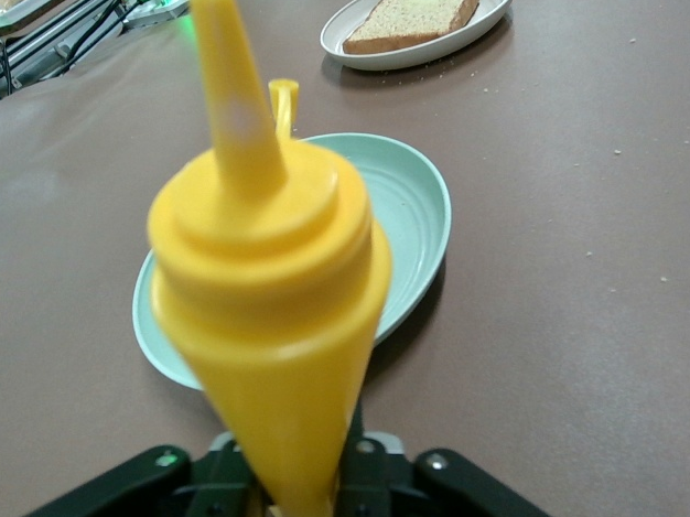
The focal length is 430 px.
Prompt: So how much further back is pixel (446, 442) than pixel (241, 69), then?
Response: Approximately 11.1 cm

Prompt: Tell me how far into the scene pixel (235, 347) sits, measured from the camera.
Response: Approximately 7.3 cm

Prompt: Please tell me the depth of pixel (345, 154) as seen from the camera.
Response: Approximately 29.7 cm

